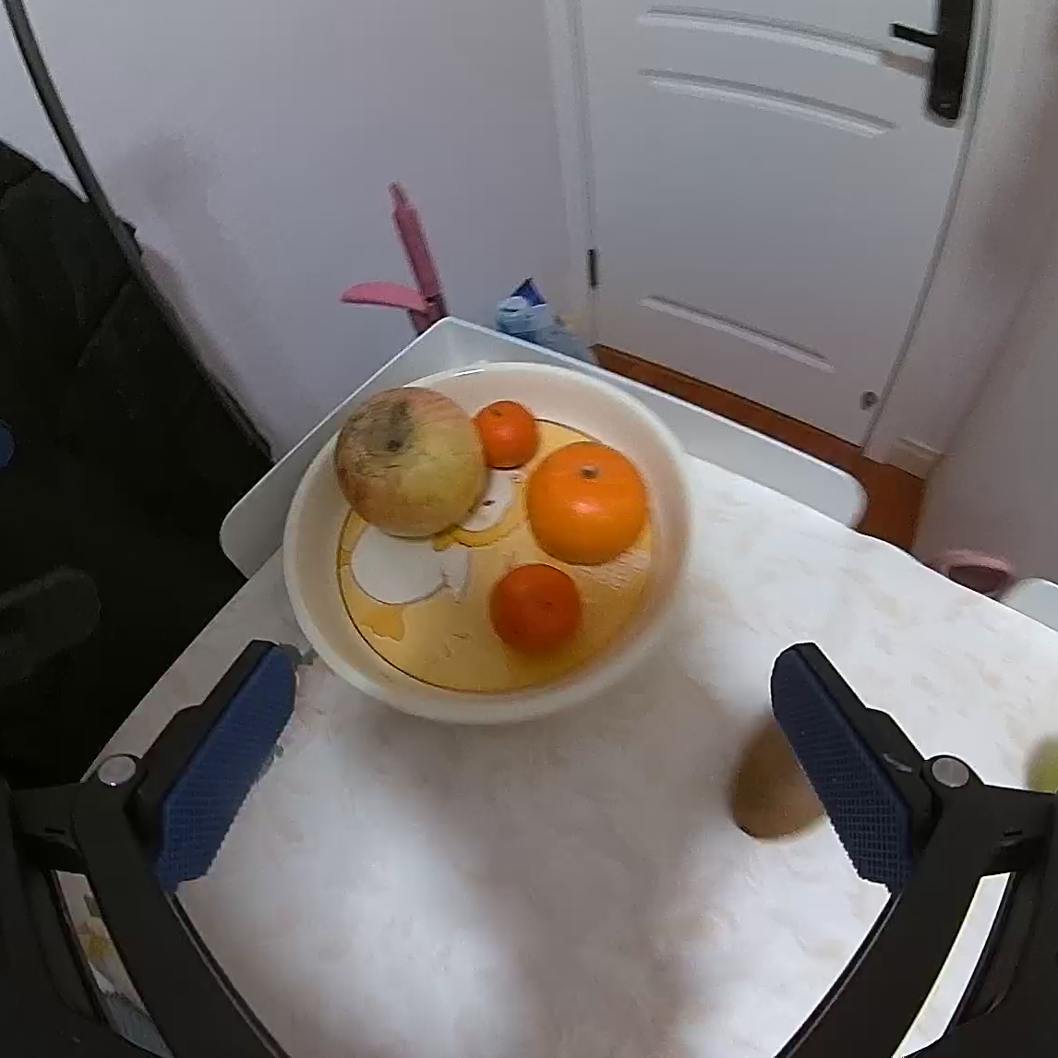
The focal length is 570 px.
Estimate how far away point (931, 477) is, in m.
1.09
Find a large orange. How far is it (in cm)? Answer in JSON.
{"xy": [585, 493], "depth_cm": 23.5}
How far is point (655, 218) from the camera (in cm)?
110.1
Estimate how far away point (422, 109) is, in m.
0.74
